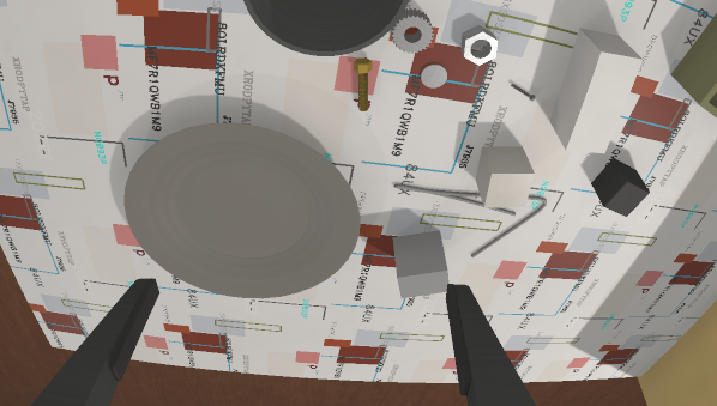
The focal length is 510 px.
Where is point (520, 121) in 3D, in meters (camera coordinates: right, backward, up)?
(0.144, -0.434, 0.073)

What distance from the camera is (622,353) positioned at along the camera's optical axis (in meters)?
0.739

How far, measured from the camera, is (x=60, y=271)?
21.87 inches

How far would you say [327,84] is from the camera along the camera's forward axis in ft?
1.334

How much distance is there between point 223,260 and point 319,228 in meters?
0.118

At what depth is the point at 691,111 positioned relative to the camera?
16.68 inches

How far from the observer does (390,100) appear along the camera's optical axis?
418 millimetres

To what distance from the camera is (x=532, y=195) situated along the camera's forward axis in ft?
1.624

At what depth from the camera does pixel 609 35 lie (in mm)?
370

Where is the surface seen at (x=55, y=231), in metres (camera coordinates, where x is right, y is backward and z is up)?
(-0.345, -0.510, -0.031)

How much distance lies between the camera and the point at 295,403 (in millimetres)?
2654
